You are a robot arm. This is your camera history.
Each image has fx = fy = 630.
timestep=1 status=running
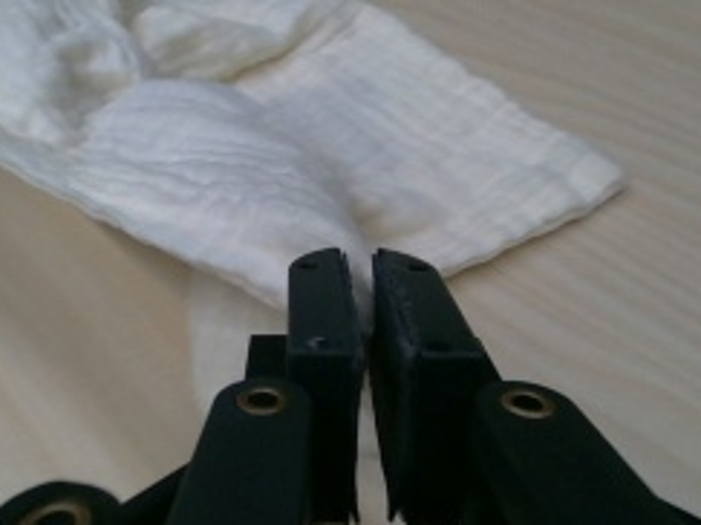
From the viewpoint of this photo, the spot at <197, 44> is 9.7 inches away.
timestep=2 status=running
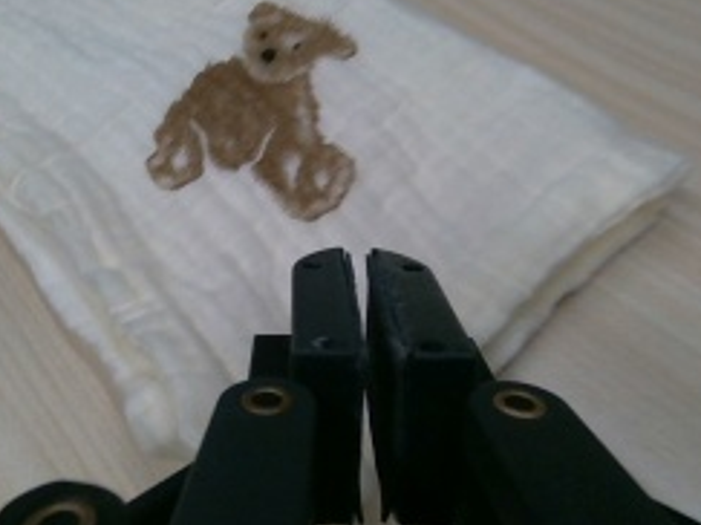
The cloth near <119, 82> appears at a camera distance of 7.6 inches.
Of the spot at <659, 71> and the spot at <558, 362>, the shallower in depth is the spot at <558, 362>.
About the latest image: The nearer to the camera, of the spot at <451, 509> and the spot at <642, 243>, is the spot at <451, 509>.
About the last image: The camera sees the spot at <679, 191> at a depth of 6.6 inches.
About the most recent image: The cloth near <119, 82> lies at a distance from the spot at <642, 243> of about 6.2 inches.
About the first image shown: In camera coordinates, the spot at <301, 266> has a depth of 3.8 inches.
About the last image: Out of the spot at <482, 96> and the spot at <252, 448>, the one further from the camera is the spot at <482, 96>.
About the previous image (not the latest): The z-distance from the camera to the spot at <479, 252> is 8.4 inches.
